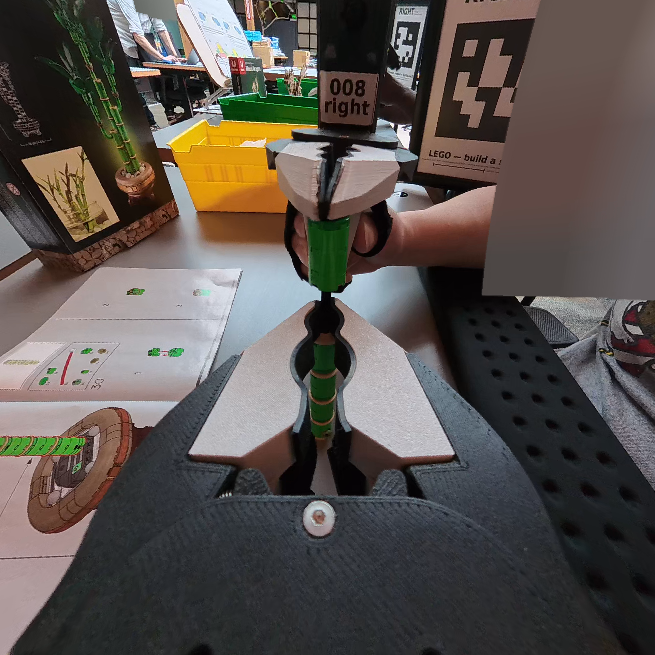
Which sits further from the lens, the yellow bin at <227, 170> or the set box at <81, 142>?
The yellow bin
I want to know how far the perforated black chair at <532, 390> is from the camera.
22.0 centimeters
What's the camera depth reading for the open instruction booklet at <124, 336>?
26.3 centimeters
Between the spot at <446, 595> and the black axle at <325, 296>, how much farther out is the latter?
8.7 centimeters
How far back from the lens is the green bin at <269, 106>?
62.6 centimeters
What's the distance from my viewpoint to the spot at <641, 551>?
14.8 centimeters
